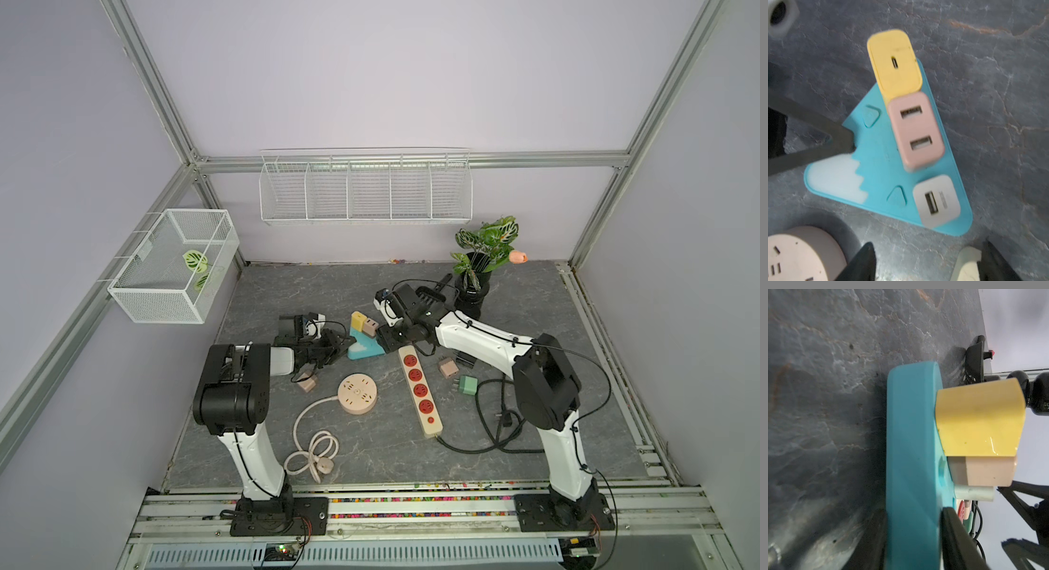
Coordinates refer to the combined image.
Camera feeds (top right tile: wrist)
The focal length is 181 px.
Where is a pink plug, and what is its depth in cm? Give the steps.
Position in the image: (916, 131)
Edges: (905, 94), (927, 165)
Span in the image = √((927 − 905)² + (165 − 94)²) = 74 px
Actual span ≈ 4.1 cm
Depth = focal length × actual span ÷ span in the image = 181 × 4.1 ÷ 74 = 10.0 cm
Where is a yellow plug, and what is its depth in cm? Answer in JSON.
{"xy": [893, 64], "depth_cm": 11.2}
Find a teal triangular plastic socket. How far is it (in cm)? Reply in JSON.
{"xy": [879, 150], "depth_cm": 13.9}
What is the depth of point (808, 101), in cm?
20.7
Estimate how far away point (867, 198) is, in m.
0.133
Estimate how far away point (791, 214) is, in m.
0.193
